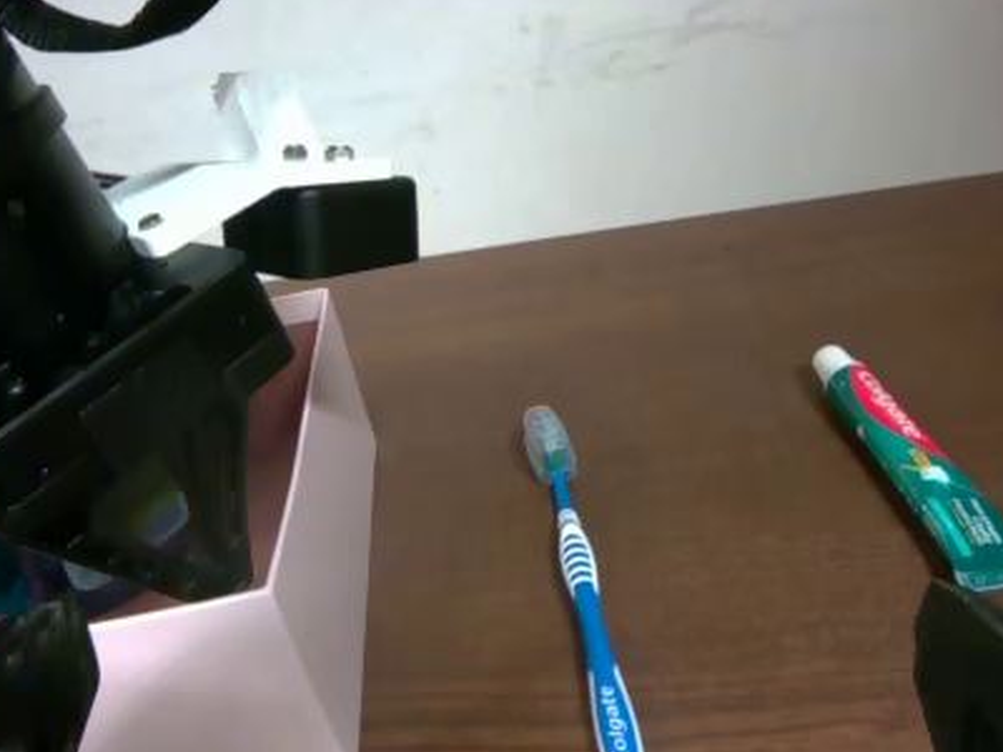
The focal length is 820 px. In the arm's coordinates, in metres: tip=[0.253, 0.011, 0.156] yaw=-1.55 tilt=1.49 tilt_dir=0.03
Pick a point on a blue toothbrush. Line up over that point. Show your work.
Blue toothbrush: pixel (552, 457)
Going straight down, the gripper lands: below the image
Gap right in the image ≈ 0.004 m
Gap up in the image ≈ 0.226 m
Image right, in the arm's axes = (cos(yaw), sin(yaw)) = (cos(-1.55), sin(-1.55)) = (0.021, -1.000)
Image up, in the arm's axes = (-sin(yaw), cos(yaw)) = (1.000, 0.021)
Move = gap right × image right + gap up × image up = 0.004 × (0.021, -1.000) + 0.226 × (1.000, 0.021) = (0.226, 0.001) m
New position = tip + move = (0.253, 0.011) + (0.226, 0.001) = (0.479, 0.012) m
Length of the move = √(0.226² + 0.001²) = 0.226 m
Lined up already (within 0.02 m)? 0.226 ≥ 0.02, so no
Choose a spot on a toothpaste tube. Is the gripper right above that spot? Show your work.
Toothpaste tube: pixel (994, 557)
Going straight down, the gripper lands: below the image
Gap right in the image ≈ 0.153 m
Gap up in the image ≈ 0.143 m
Image right, in the arm's axes = (cos(yaw), sin(yaw)) = (cos(-1.55), sin(-1.55)) = (0.021, -1.000)
Image up, in the arm's axes = (-sin(yaw), cos(yaw)) = (1.000, 0.021)
Move = gap right × image right + gap up × image up = 0.153 × (0.021, -1.000) + 0.143 × (1.000, 0.021) = (0.146, -0.150) m
New position = tip + move = (0.253, 0.011) + (0.146, -0.150) = (0.399, -0.139) m
Length of the move = √(0.146² + (-0.150)²) = 0.209 m
Lined up (within 0.02 m)? 0.209 ≥ 0.02, so no
